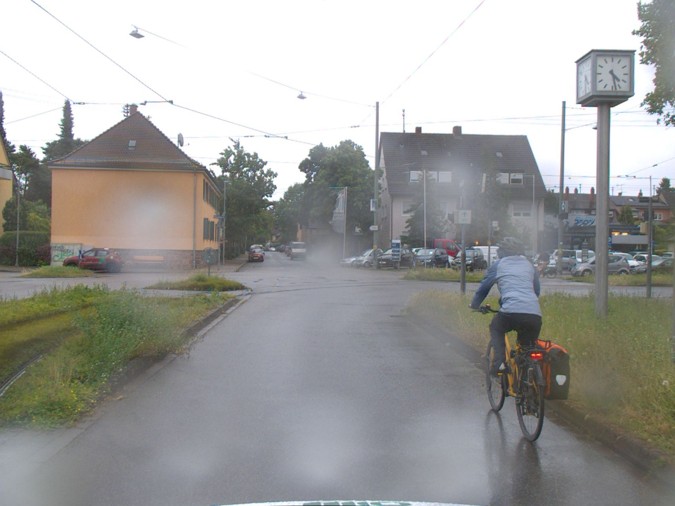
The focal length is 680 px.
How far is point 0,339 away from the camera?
10294mm

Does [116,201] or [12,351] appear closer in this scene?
[12,351]

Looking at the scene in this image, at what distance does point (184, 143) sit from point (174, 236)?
771cm

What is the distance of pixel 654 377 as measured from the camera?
5.87m

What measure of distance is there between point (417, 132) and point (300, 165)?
1413 centimetres

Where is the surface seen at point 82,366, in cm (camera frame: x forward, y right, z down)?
(725, -273, 116)

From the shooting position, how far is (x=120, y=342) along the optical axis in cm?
732

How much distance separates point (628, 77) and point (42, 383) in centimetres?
1065

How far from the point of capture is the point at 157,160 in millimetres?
47896

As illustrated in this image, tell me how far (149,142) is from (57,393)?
45.0 metres

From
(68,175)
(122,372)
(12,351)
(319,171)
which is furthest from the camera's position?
(319,171)

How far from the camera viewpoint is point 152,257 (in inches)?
1862

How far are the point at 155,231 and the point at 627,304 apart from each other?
38.5 m

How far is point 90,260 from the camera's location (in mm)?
42590

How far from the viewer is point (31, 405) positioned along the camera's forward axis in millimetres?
5828

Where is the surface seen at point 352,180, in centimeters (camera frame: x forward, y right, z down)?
(6408, 137, -647)

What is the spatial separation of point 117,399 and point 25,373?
157 cm

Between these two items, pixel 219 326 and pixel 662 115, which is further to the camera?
pixel 662 115

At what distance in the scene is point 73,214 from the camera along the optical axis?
46.8m

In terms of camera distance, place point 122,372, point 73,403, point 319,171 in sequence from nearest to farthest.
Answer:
point 73,403 < point 122,372 < point 319,171

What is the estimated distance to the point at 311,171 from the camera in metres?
71.5

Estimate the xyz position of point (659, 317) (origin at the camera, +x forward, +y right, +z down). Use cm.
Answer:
(862, 402, 77)

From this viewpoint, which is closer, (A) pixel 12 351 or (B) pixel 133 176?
(A) pixel 12 351
